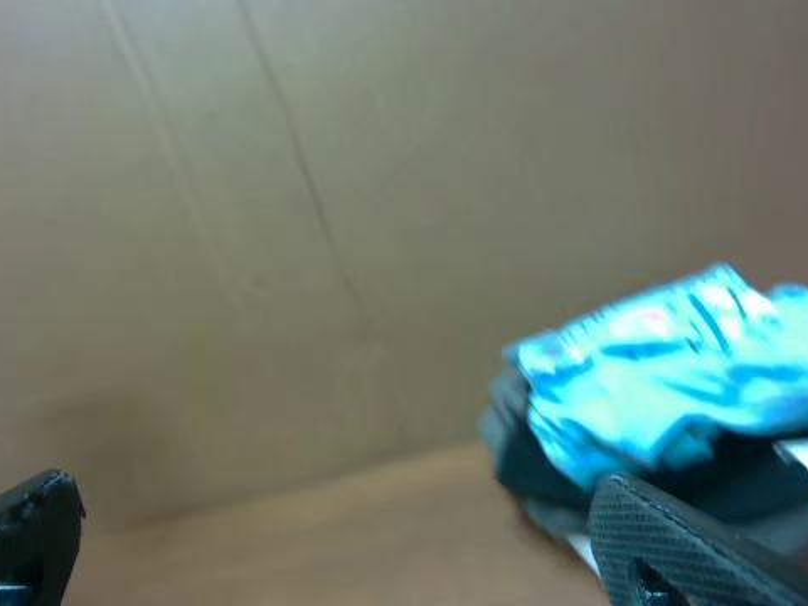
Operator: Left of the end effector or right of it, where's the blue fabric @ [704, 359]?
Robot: My answer: right.
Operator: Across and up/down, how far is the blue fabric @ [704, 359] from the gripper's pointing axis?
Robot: Move the gripper 24.9cm right and 11.8cm down.
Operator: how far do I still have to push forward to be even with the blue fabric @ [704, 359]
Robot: Around 24.8cm forward.
